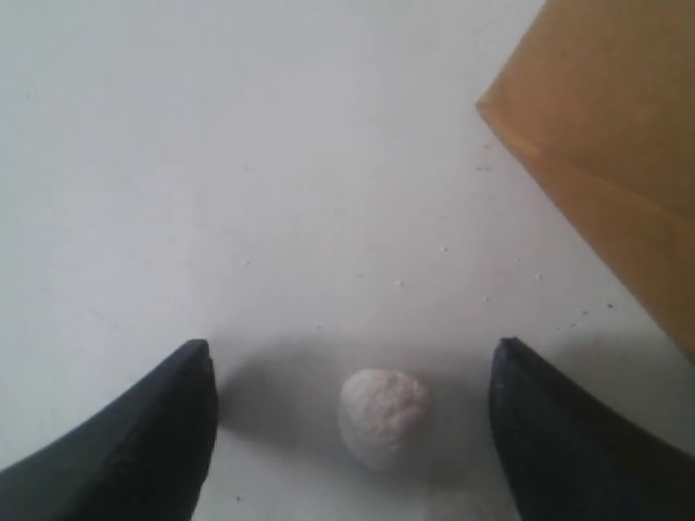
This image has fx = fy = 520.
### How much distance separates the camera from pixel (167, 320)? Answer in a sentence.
Pixel (167, 320) sits 4.9 in from the camera.

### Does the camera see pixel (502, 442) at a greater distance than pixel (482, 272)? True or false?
false

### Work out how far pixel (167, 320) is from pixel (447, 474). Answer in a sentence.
The estimated distance from pixel (447, 474) to pixel (167, 320) is 3.1 in.

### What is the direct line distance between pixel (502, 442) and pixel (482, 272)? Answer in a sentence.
Going straight from pixel (502, 442) to pixel (482, 272) covers 1.7 in.

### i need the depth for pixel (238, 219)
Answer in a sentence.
The range from the camera to pixel (238, 219) is 5.2 in.

